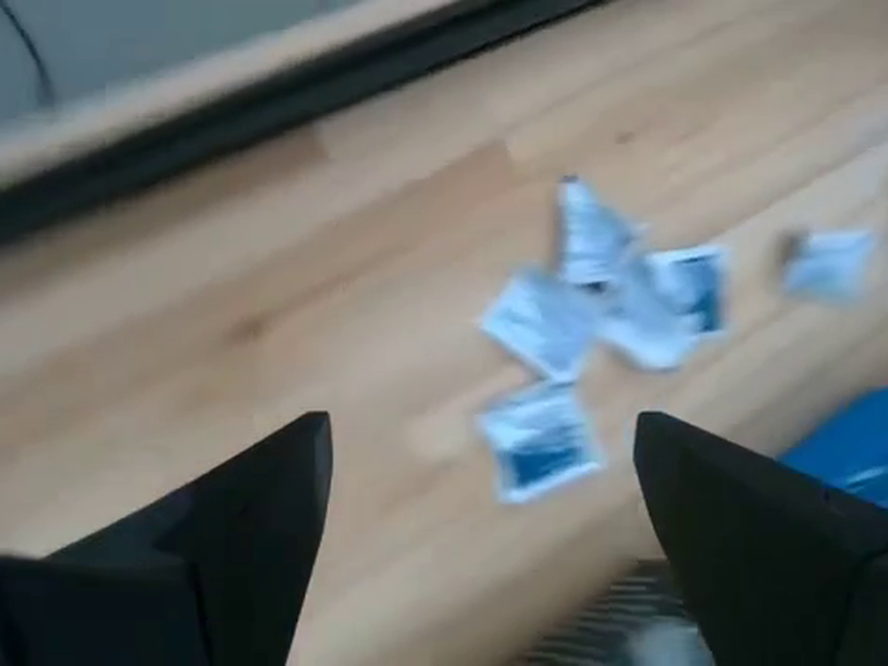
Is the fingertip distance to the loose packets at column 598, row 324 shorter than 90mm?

no

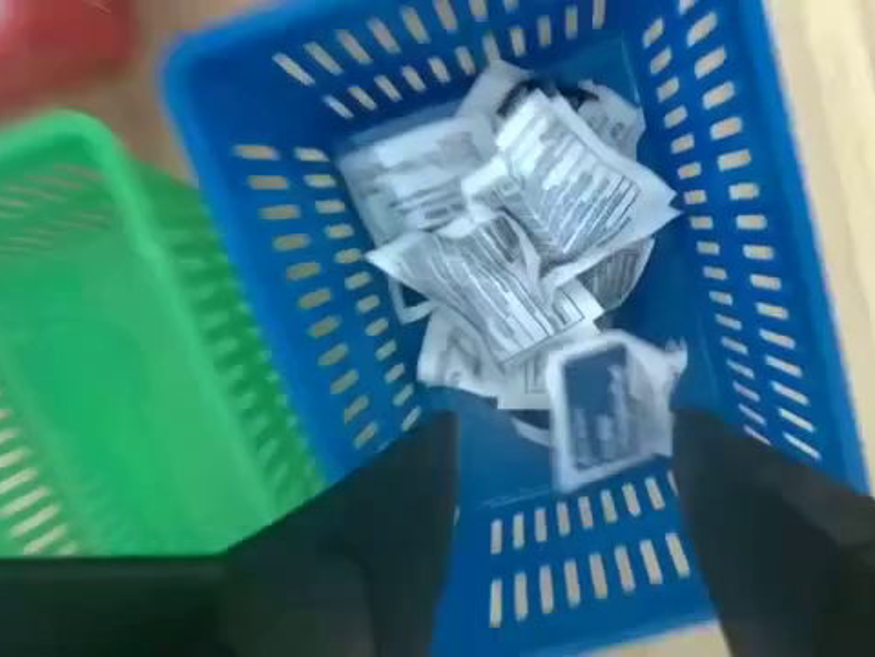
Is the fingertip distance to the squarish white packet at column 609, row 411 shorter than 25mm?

no

